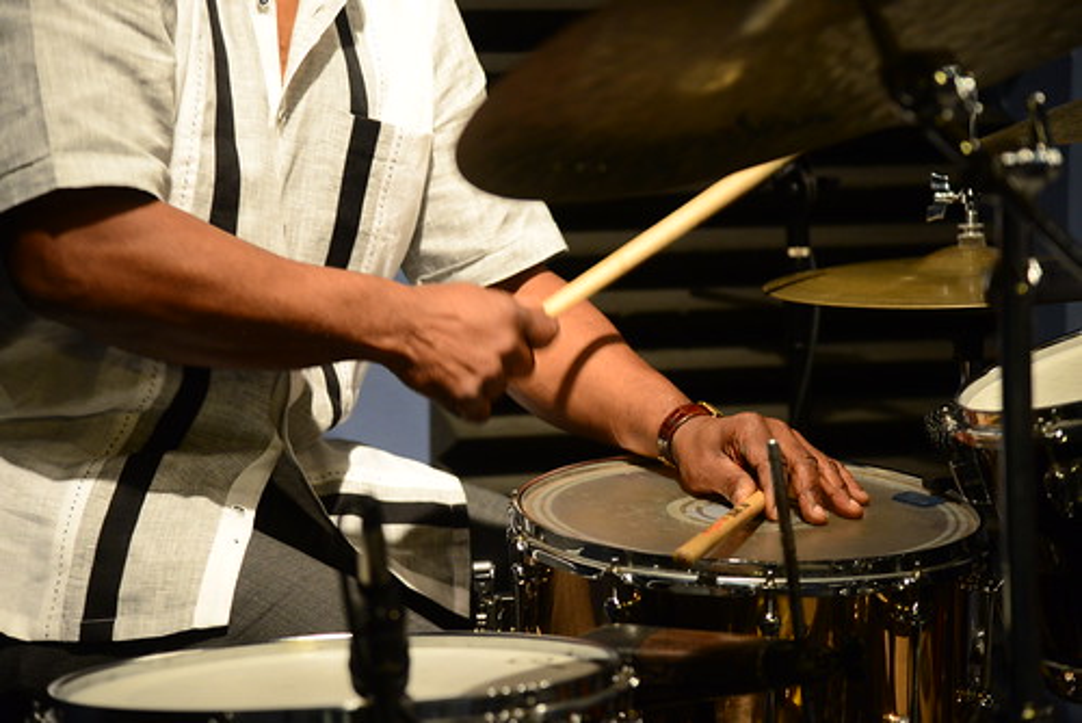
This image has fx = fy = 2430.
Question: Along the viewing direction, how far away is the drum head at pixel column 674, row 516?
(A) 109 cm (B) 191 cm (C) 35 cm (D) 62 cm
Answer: (B) 191 cm

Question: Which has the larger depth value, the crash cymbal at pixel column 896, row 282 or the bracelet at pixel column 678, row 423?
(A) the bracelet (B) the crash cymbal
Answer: (B) the crash cymbal

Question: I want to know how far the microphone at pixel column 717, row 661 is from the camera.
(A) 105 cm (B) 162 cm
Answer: (B) 162 cm

